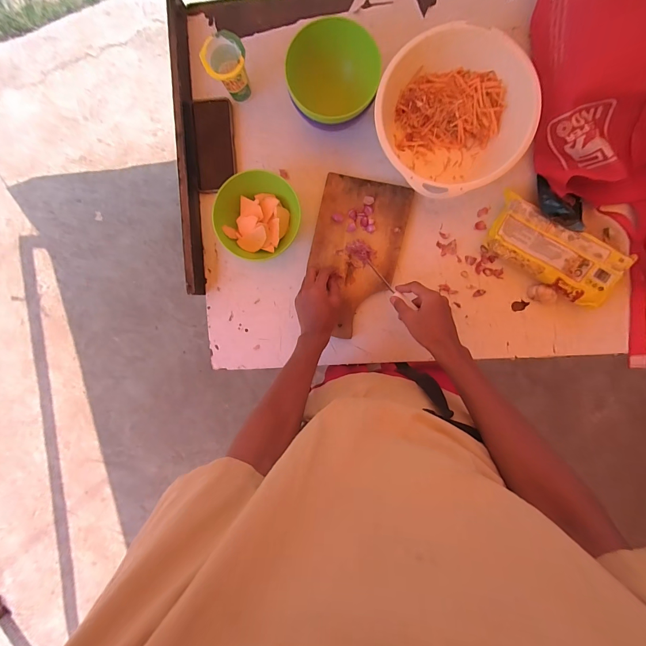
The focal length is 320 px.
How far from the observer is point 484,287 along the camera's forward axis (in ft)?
1.982

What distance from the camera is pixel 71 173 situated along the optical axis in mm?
1424

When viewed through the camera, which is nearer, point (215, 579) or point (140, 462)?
point (215, 579)

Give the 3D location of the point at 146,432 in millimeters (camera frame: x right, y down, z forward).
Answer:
(-800, 495, 1465)

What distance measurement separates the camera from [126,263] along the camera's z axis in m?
1.433

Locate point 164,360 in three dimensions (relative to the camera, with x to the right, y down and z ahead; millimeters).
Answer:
(-718, 169, 1468)

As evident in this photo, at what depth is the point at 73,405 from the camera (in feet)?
4.885

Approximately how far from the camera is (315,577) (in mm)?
206

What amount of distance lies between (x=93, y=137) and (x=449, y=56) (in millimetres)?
1554

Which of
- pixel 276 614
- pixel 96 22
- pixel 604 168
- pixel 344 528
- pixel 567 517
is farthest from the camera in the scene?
pixel 96 22

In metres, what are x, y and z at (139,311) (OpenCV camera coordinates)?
(-0.826, -0.053, 1.450)

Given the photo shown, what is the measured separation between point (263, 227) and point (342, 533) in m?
0.482

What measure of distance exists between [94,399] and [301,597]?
1.659m

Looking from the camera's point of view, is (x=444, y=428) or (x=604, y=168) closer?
(x=444, y=428)

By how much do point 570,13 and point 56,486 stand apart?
229.7 centimetres

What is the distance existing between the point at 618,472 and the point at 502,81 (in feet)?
5.287

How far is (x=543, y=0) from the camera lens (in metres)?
0.527

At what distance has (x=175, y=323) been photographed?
1444mm

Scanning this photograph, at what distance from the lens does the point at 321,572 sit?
0.211 metres

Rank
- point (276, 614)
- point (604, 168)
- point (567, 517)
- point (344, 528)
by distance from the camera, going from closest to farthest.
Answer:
point (276, 614) → point (344, 528) → point (567, 517) → point (604, 168)

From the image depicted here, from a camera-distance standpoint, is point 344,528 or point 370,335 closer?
point 344,528

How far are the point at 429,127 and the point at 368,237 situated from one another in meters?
0.219

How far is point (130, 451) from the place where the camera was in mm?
1454
